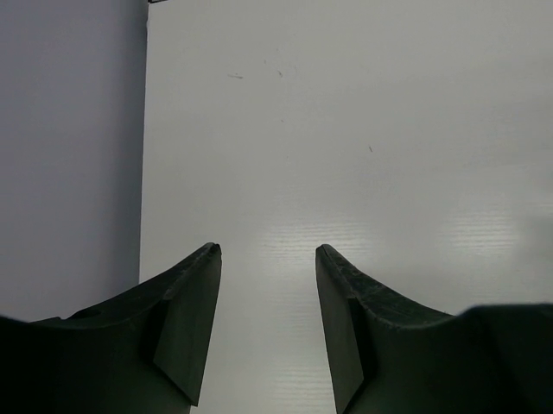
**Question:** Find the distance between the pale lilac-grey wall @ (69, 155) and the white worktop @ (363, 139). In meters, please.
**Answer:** 0.318 meters

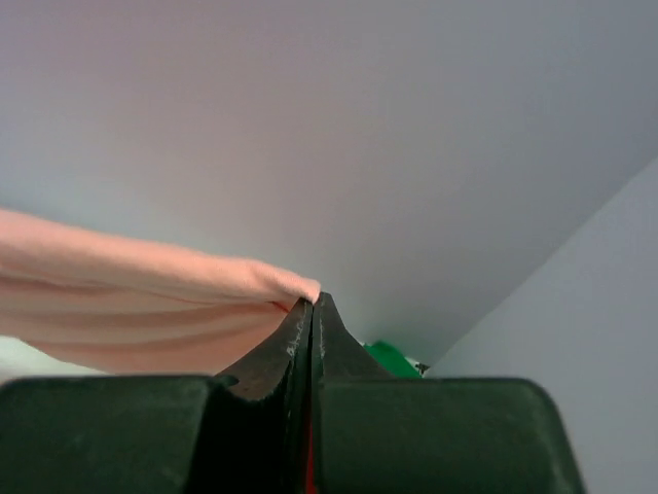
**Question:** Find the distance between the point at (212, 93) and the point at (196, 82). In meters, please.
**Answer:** 0.021 meters

